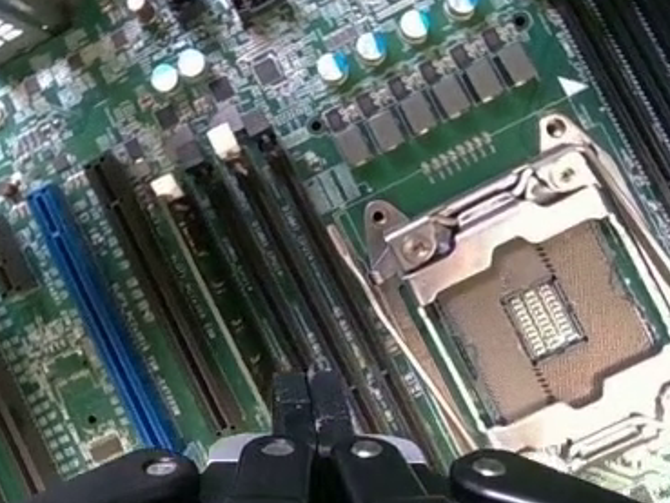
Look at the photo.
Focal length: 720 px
Out of the point at [313, 396] and the point at [293, 120], closest to the camera is the point at [313, 396].
Between the point at [536, 322] and the point at [556, 493], the object deeper in the scene is the point at [536, 322].
From the lens, the point at [489, 498] is about 10.4 centimetres away.
Going straight from the point at [536, 322] to the point at [391, 409] covers 4.9 centimetres.
The image puts the point at [144, 73] at a depth of 21.1 centimetres.
The point at [391, 409] sits 21.4 centimetres from the camera.
distance from the point at [556, 493] to the point at [313, 396] is roughly 5.3 centimetres
